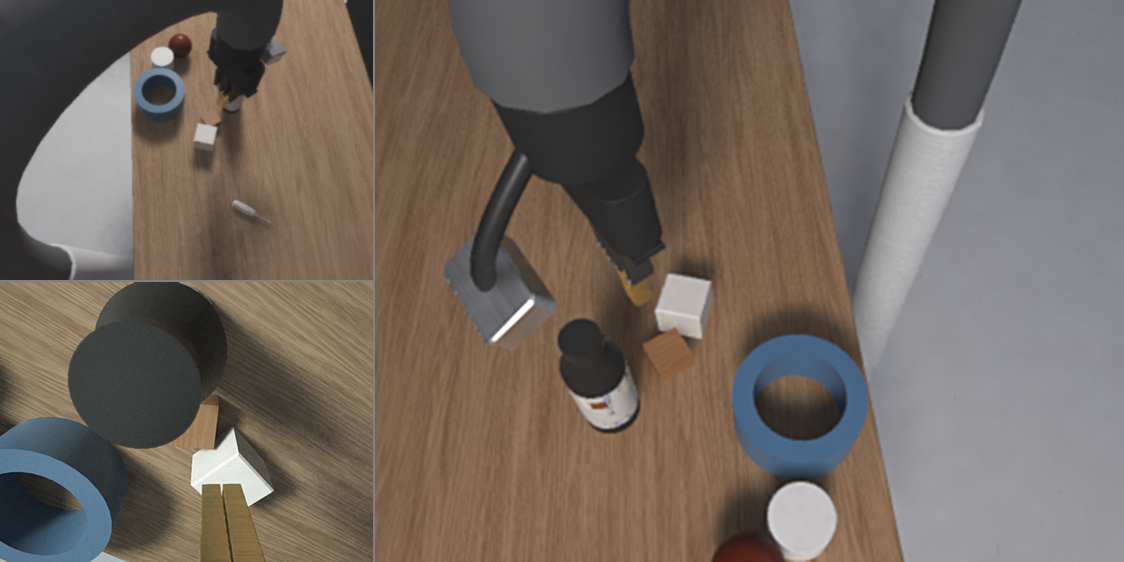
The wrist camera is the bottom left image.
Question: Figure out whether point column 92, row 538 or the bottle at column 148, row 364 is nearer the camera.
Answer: the bottle at column 148, row 364

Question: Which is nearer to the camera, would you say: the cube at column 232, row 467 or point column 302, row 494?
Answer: the cube at column 232, row 467

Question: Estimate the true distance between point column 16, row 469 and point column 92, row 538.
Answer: 7.1 centimetres

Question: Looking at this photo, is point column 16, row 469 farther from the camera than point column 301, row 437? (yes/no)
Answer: no

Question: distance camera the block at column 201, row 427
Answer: 19.4 centimetres

